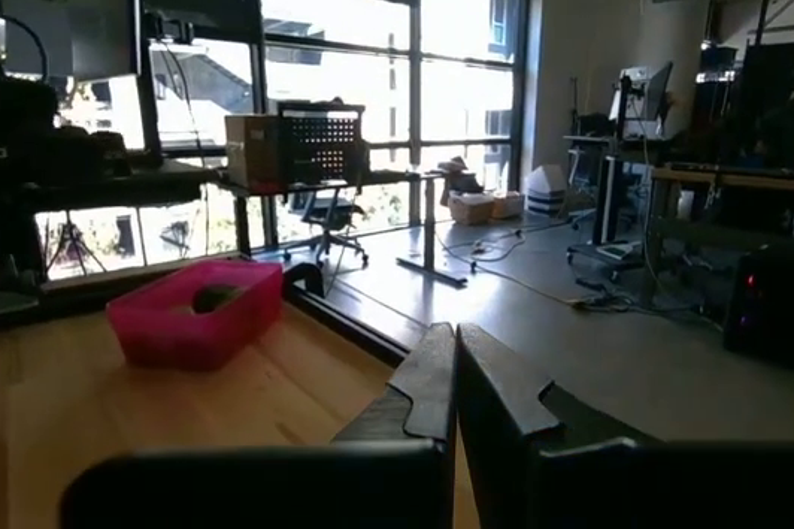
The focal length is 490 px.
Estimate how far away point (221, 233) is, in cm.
350.1
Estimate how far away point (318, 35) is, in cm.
411.2
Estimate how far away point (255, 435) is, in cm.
39.8
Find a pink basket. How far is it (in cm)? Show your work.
Position in the image: (170, 336)
Edges: (124, 352), (281, 282)
Size in the image = √((281 − 124)² + (352 − 282)²) = 172 px
True size ≈ 18.8 cm
Distance = focal length × true size / size in the image = 490 × 18.8 / 172 = 53.6 cm
